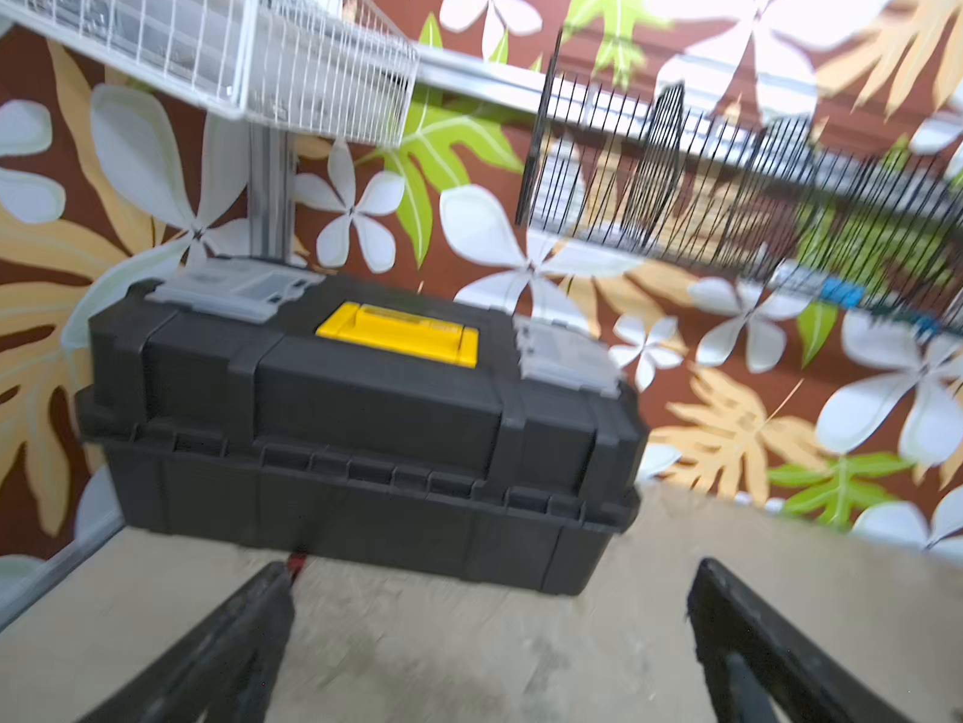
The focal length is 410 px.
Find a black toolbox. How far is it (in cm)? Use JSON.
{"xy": [277, 436], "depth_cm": 28.6}
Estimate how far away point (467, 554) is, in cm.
33.2
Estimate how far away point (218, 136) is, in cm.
40.4
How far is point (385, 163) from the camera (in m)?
0.476
